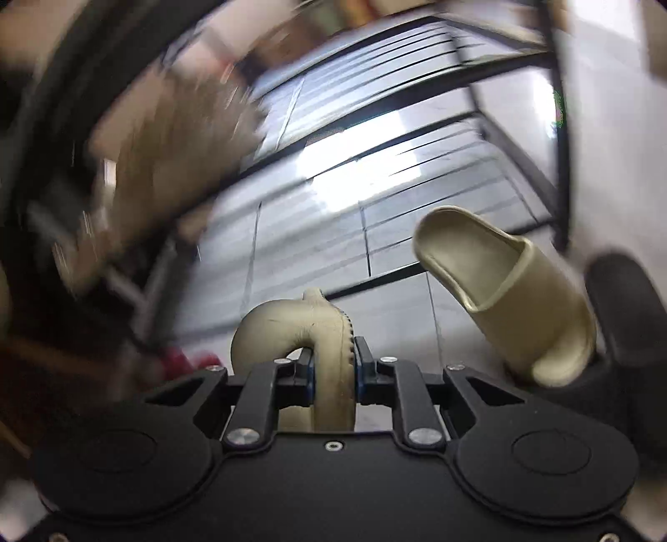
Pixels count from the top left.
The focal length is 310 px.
From where the picture was taken, pixel column 472, row 468 is about 4.4 cm away.
The depth of pixel column 472, row 400 is 6.8 cm.
Pixel column 469, row 493 appears at a camera distance of 3.9 cm.
From where the picture was taken, pixel column 183, row 492 is about 3.8 cm away.
The Euclidean distance from pixel column 472, row 468 to pixel column 183, row 492 measures 5.0 cm.
Depth comparison of pixel column 587, row 228 and pixel column 326, row 436: the farther is pixel column 587, row 228.
